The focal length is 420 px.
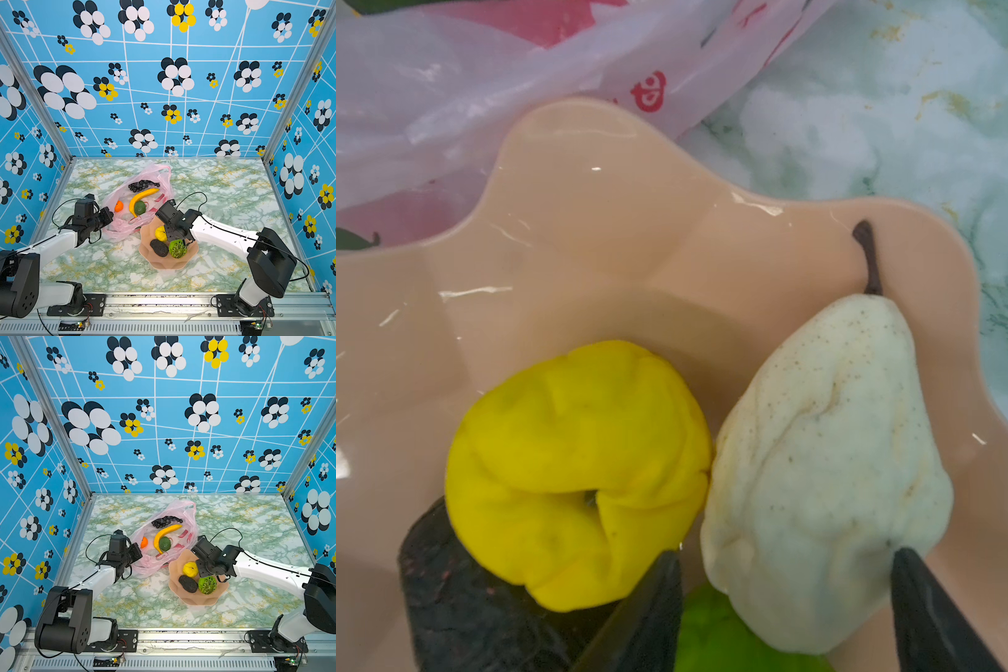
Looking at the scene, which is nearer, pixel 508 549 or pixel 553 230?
pixel 508 549

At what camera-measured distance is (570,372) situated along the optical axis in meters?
0.112

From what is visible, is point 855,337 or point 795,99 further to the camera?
point 795,99

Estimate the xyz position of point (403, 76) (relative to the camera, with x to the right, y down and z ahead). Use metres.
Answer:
(-0.069, -0.066, 0.135)

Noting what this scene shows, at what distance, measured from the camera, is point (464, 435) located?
11.2 cm

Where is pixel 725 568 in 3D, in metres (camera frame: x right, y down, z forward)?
(0.014, 0.055, 0.105)

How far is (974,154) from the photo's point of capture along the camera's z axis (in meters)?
0.145

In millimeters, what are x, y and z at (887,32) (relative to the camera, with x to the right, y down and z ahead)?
(87, -117, 153)

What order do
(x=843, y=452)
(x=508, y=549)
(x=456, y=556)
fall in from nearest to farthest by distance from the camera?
(x=843, y=452) → (x=508, y=549) → (x=456, y=556)

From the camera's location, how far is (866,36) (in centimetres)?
15.5

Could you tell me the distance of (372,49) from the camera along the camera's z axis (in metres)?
0.137

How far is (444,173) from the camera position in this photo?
13.1cm

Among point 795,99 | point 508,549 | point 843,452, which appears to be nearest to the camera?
point 843,452

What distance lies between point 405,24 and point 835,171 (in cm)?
13.8

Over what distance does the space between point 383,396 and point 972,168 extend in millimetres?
223

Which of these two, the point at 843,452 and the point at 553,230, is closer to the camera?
the point at 843,452

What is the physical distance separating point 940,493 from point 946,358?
35 mm

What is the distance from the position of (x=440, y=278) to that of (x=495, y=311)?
0.017 meters

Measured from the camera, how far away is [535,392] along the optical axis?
11.0 centimetres

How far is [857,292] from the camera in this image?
11.0cm

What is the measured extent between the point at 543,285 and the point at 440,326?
3.2 cm

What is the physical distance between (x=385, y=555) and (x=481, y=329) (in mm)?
78

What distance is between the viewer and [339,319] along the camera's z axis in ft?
0.462
